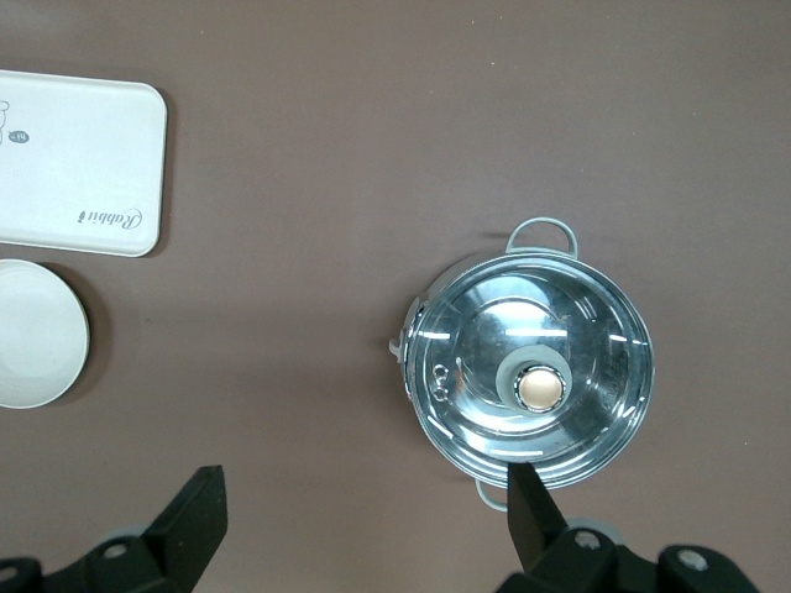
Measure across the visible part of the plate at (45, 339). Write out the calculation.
Real span ~ 17.8 cm
Edge pixels: (44, 268), (44, 403)
Apparent span = 403 - 268 = 135 px
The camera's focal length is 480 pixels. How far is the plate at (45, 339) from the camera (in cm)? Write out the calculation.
Depth = focal length * real span / apparent span = 480 * 17.8 / 135 = 63.3 cm
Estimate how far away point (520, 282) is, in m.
0.540
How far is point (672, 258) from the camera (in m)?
0.583
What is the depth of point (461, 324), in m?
0.538
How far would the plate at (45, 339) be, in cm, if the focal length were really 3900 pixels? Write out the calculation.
Depth = focal length * real span / apparent span = 3900 * 17.8 / 135 = 514.2 cm
